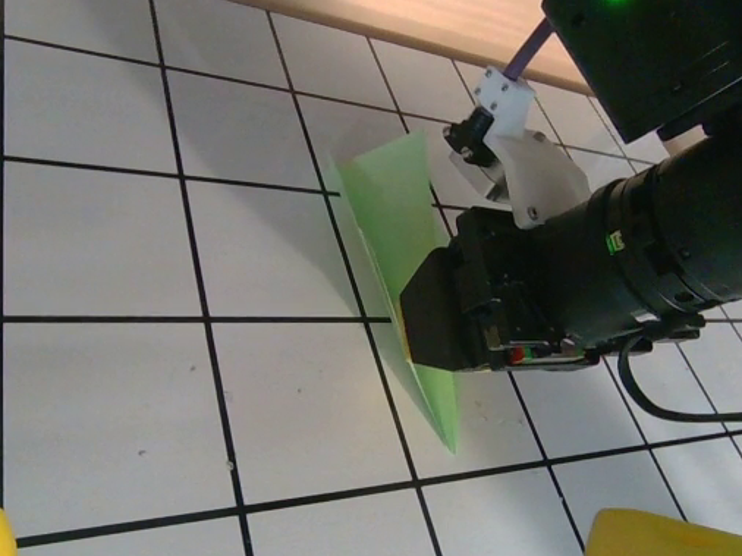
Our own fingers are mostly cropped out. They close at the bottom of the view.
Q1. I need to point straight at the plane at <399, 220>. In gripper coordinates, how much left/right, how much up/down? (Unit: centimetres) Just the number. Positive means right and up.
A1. 6.7, -3.4

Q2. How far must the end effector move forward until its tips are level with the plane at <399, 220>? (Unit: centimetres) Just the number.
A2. 29.8

